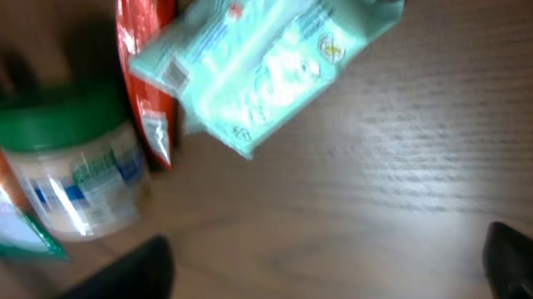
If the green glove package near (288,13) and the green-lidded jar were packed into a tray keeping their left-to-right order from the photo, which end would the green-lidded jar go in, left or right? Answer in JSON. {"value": "left"}
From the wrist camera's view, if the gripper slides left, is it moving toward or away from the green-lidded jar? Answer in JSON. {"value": "toward"}
